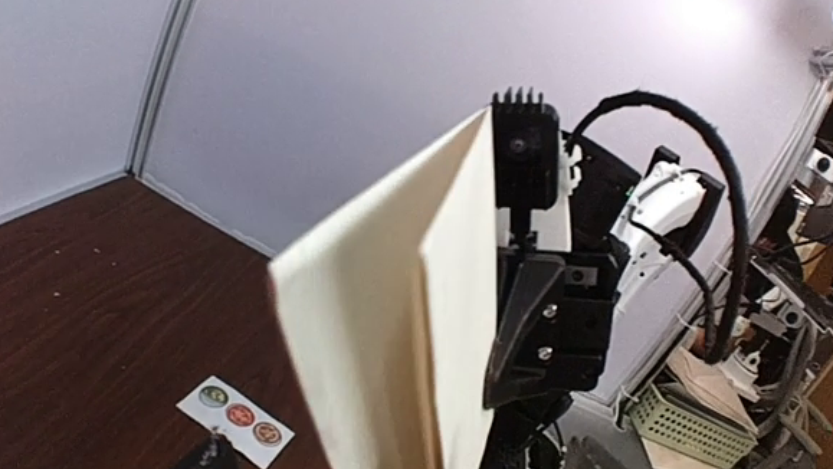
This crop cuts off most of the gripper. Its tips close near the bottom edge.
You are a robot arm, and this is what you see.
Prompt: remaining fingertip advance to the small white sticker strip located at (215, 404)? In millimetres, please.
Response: 278

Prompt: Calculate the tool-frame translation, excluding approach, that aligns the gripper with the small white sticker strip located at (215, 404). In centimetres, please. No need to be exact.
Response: left by 20, down by 29

